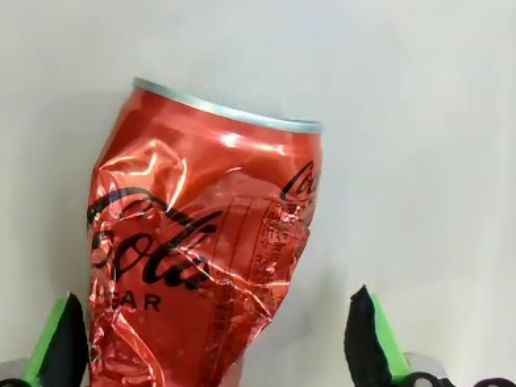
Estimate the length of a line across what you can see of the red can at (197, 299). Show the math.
Actual size ≈ 4.5 cm
Opposite edges: (92, 273), (272, 318)
Apparent size = √((272 - 92)² + (318 - 273)²) = 186 px
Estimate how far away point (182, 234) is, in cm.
10.4
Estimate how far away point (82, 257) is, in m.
0.149
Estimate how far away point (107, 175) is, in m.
0.104
